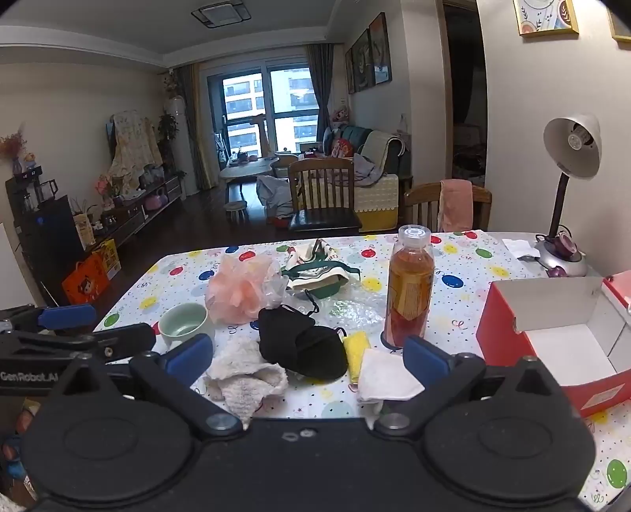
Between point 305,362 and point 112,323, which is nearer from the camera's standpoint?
point 305,362

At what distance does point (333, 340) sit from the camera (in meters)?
0.390

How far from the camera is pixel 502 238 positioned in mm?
687

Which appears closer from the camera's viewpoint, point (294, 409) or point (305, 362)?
point (294, 409)

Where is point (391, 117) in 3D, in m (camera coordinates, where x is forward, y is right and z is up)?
(2.215, 0.698, 1.282)

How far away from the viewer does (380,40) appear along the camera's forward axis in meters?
1.952

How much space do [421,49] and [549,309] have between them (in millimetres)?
2038

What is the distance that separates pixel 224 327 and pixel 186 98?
472.5 centimetres

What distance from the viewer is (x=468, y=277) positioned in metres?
0.551

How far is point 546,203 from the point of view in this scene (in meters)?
0.728

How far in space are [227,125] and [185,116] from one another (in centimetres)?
75.3

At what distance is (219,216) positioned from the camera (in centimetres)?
329.9

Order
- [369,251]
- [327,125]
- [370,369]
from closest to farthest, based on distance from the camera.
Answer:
[370,369], [369,251], [327,125]

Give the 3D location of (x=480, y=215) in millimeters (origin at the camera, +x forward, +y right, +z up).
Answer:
(1114, 744, 229)

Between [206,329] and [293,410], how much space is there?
173 millimetres

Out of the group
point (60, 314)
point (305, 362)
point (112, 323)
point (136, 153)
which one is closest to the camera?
point (60, 314)

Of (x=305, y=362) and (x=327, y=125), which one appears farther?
(x=327, y=125)

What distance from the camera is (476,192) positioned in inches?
41.94

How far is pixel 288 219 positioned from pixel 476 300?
2.211 metres

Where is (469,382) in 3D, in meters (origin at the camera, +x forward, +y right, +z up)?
(0.075, 0.048, -0.035)

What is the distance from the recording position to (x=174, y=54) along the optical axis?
3.239 metres

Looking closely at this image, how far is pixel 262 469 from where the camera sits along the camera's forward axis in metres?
0.046

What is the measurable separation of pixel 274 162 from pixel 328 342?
365.5 centimetres
